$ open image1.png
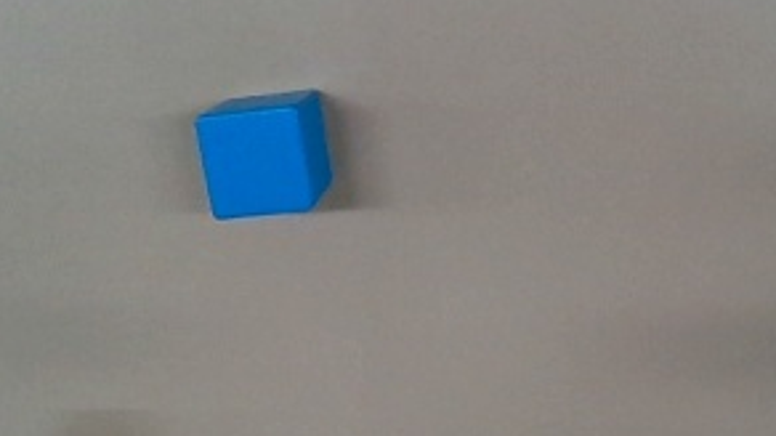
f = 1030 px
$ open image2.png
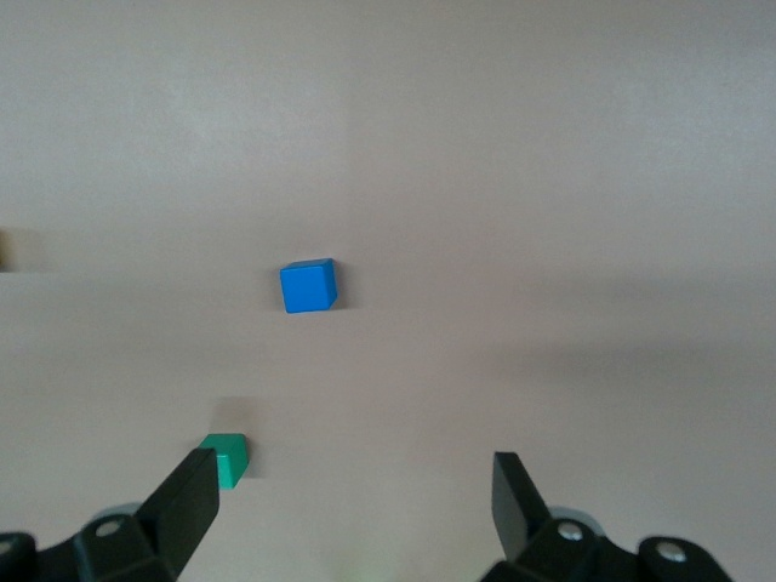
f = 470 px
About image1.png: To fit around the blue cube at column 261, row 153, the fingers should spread 6.2 cm.
